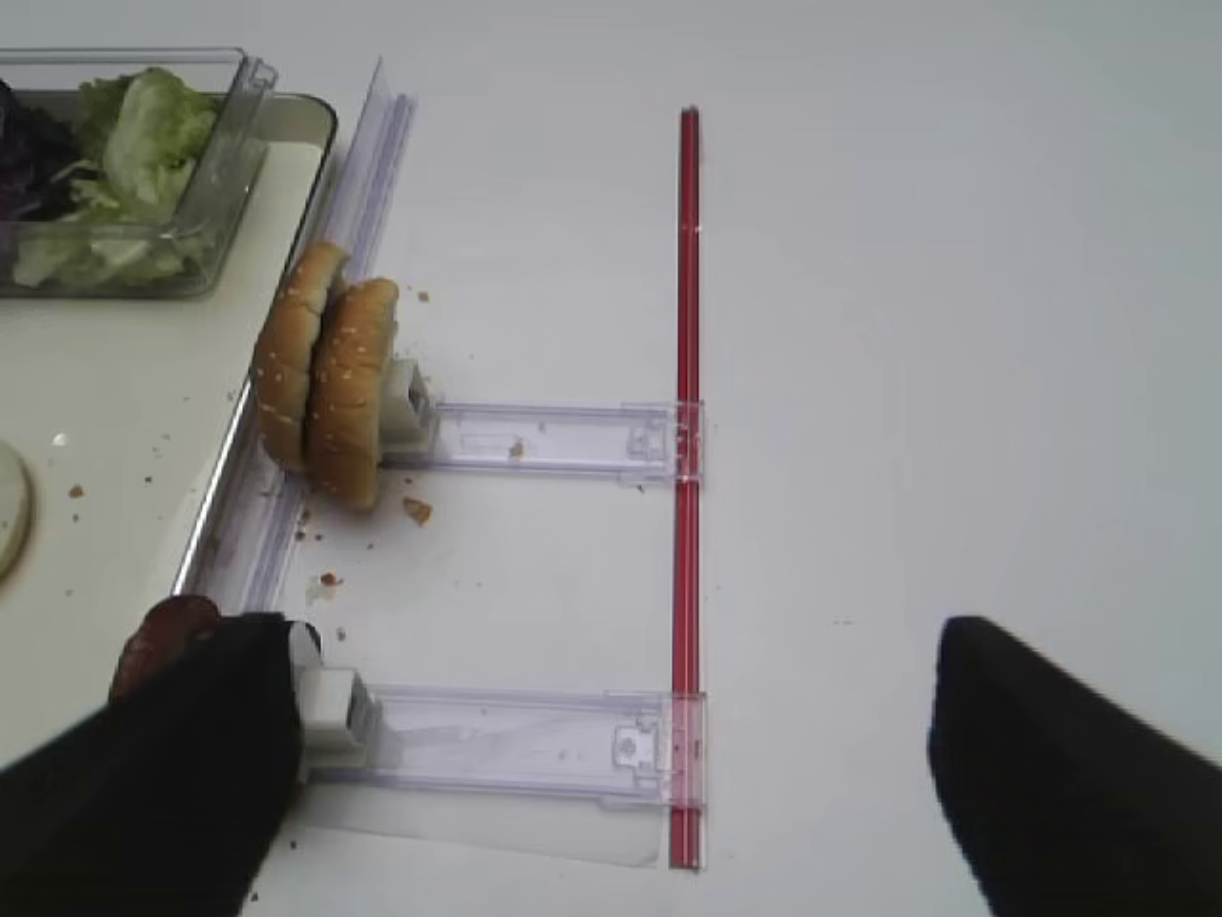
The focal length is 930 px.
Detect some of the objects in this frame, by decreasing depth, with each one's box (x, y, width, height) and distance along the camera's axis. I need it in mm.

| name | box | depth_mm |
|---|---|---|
| clear plastic shelf divider | [321, 59, 93, 222] | 490 |
| purple lettuce | [0, 80, 82, 142] | 485 |
| green lettuce | [76, 76, 58, 86] | 477 |
| green lettuce | [101, 67, 115, 157] | 455 |
| green lettuce | [13, 180, 201, 108] | 434 |
| clear plastic container | [0, 48, 277, 250] | 432 |
| white tray | [0, 97, 336, 665] | 410 |
| clear plastic shelf divider | [382, 401, 321, 82] | 400 |
| white round object | [0, 441, 31, 138] | 376 |
| clear plastic shelf divider | [309, 686, 396, 122] | 326 |
| red strip | [670, 107, 31, 762] | 312 |
| brown sausage | [109, 596, 112, 105] | 283 |

